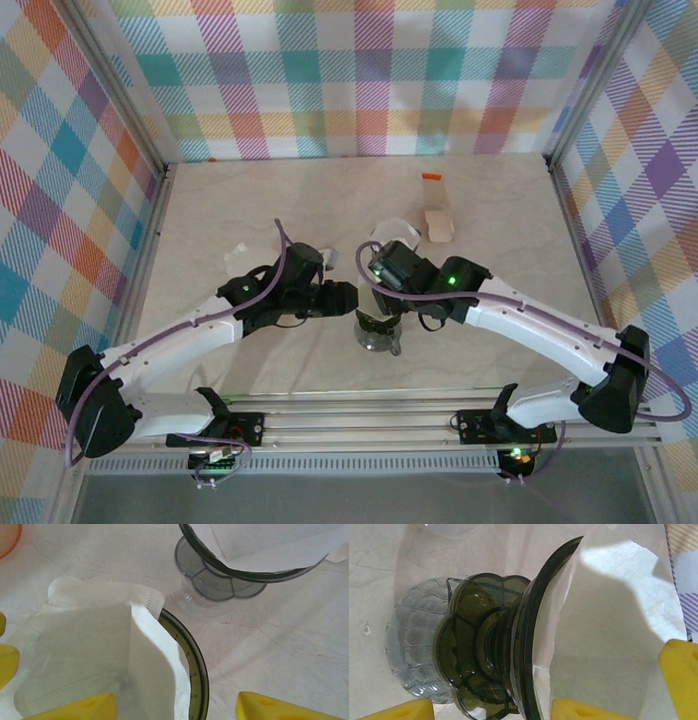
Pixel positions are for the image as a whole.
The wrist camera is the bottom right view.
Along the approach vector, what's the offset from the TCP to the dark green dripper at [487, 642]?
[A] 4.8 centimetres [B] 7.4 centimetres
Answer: [B]
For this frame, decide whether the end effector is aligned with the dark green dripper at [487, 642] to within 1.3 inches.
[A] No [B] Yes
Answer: [B]
